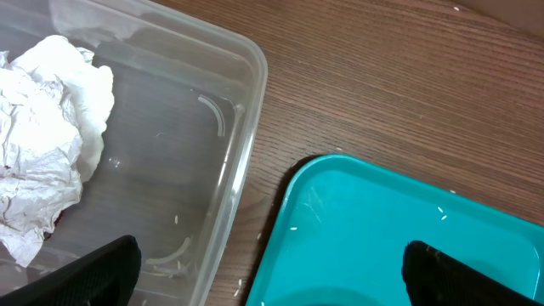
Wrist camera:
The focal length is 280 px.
Sliding the white tissue near 55,89 over to the teal tray near 358,209 would move it in the image in this vertical direction: down.
To reach the horizontal middle of the picture, the white tissue near 55,89 must slide right.
For the white tissue near 55,89 to get to the teal tray near 358,209, it must be dragged across the image to the right.
